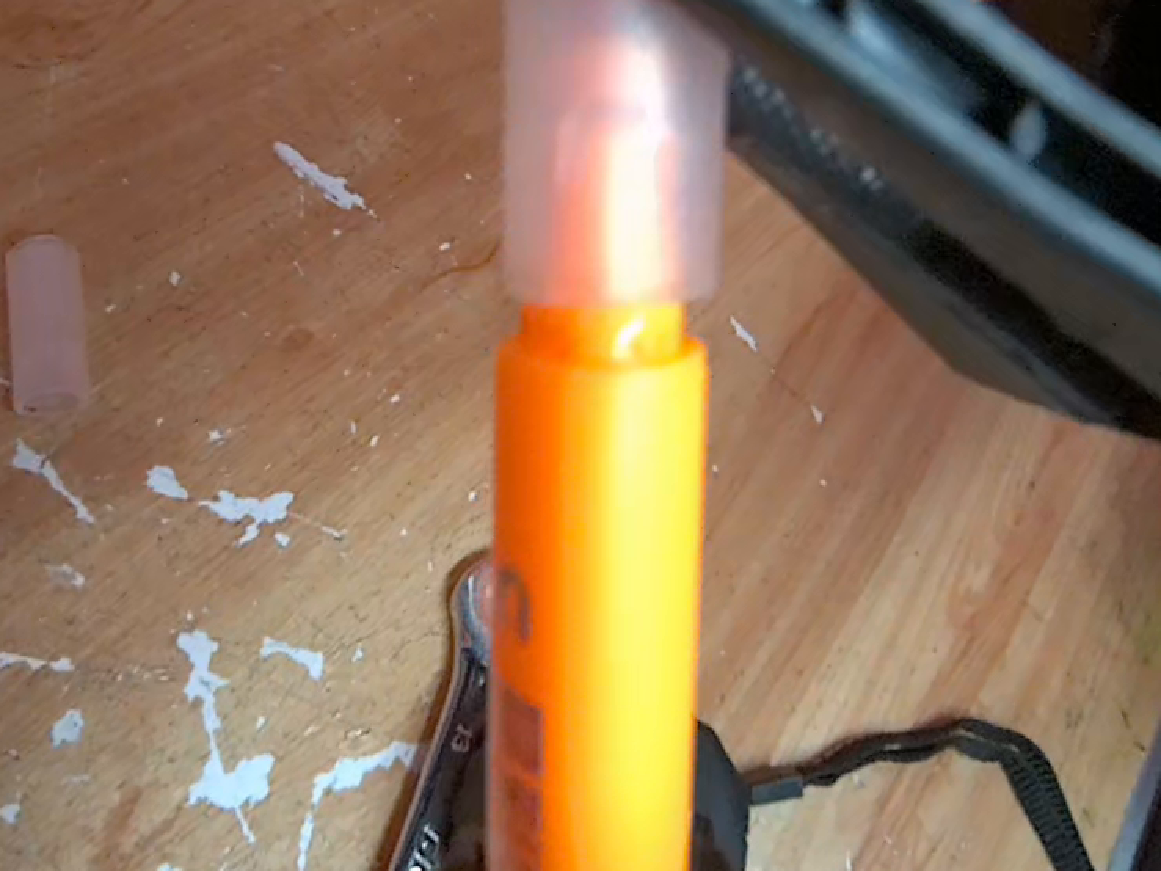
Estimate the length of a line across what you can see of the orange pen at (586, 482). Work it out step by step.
Physical span ≈ 1.4 cm
Opposite edges: (496, 481), (703, 485)
Span in the image = √((703 - 496)² + (485 - 481)²) = 207 px
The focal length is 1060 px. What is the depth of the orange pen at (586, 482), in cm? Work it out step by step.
Depth = focal length × physical span / span in the image = 1060 × 1.4 / 207 = 7.2 cm
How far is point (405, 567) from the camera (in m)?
0.258
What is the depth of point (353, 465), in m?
0.264
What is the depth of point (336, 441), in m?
0.264
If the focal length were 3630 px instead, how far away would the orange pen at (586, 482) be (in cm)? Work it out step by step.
Depth = focal length × physical span / span in the image = 3630 × 1.4 / 207 = 24.6 cm
